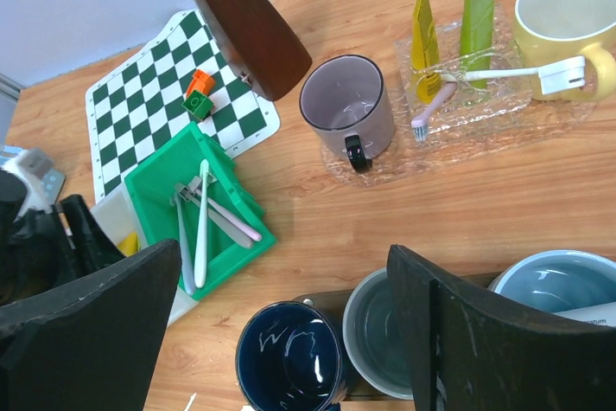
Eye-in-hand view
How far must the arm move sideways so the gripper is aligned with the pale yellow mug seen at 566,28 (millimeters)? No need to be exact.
right: 255

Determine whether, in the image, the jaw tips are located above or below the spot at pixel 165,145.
below

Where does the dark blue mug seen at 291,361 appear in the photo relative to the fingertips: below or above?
below

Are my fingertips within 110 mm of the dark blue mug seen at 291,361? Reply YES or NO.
NO

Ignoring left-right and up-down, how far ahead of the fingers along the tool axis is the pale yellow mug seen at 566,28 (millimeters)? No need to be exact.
262

